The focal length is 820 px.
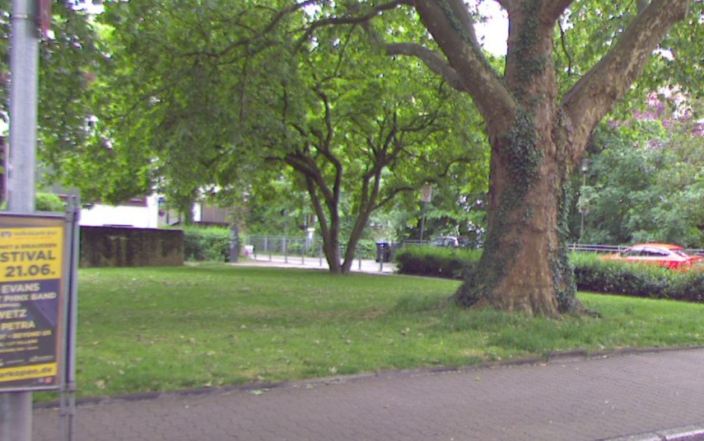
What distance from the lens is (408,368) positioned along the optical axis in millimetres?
8601

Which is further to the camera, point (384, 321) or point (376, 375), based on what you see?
point (384, 321)

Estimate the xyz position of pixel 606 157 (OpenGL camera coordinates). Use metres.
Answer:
(11.14, 2.74, -34.81)

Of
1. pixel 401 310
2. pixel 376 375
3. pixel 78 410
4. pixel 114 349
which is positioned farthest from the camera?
pixel 401 310

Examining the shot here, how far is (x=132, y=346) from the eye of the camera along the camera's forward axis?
29.6 ft

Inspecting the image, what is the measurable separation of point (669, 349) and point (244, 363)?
5754 mm

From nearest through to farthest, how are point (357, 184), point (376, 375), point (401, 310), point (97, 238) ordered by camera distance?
point (376, 375) < point (401, 310) < point (97, 238) < point (357, 184)

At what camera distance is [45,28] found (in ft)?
16.9

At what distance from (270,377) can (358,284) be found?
12532 mm

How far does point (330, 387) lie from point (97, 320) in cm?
525

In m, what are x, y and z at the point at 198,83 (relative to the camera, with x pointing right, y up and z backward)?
(-3.01, 2.66, -17.69)

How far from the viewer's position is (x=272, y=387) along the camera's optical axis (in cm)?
784

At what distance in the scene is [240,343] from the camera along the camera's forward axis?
943cm

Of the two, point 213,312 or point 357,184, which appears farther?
point 357,184

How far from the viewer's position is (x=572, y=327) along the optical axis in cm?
1070

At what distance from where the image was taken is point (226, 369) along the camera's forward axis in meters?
8.08

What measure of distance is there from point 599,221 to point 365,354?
3014cm

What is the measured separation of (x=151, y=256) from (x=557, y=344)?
20.2 m

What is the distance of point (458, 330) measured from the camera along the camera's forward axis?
35.0 ft

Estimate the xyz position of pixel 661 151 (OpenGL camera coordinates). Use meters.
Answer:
(13.26, 2.93, -33.64)

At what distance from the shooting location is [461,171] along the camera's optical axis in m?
28.4

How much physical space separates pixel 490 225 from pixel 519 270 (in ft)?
2.82

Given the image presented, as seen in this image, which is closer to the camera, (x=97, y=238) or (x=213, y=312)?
(x=213, y=312)
